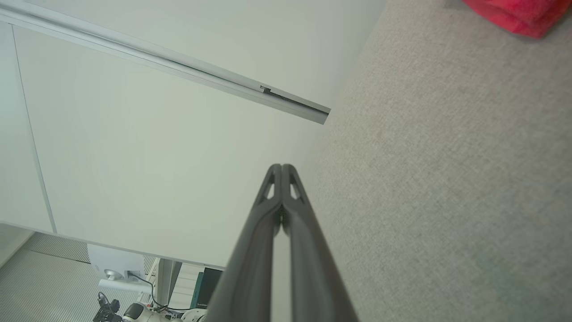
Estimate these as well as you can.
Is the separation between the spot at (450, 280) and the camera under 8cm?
Nope
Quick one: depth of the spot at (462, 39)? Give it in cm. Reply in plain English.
The camera is separated from the spot at (462, 39) by 18cm.
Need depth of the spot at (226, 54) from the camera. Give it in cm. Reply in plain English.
The range from the camera to the spot at (226, 54) is 65cm.
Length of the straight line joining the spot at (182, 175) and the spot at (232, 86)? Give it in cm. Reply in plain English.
The segment joining the spot at (182, 175) and the spot at (232, 86) has a length of 44cm.
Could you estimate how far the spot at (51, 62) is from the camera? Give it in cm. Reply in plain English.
From the viewpoint of this photo, the spot at (51, 62) is 65cm away.
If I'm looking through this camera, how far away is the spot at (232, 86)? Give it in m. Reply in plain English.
The spot at (232, 86) sits 0.70m from the camera.
